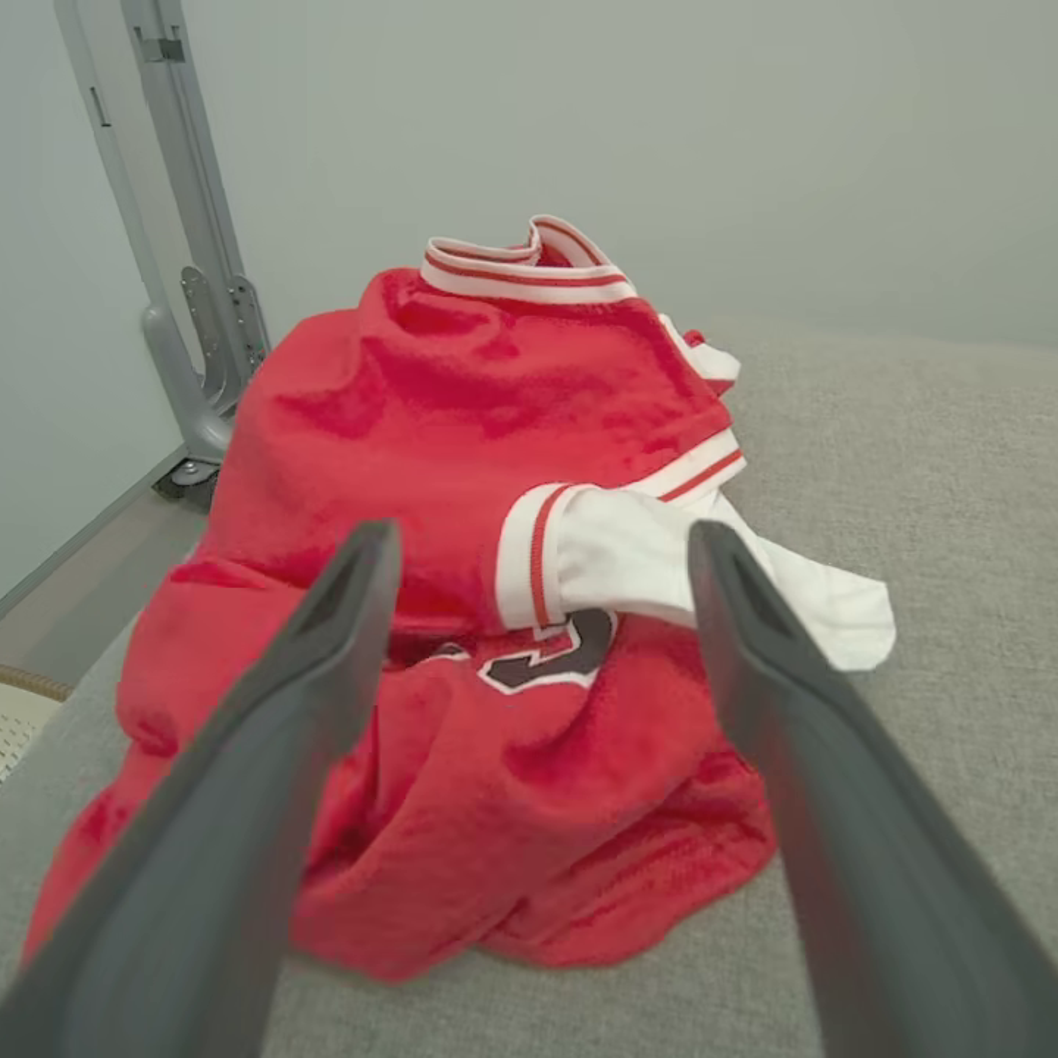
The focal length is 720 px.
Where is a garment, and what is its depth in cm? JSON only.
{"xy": [487, 409], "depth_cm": 26.4}
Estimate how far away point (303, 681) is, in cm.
8.0
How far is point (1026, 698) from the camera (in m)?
0.214
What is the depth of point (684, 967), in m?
0.169
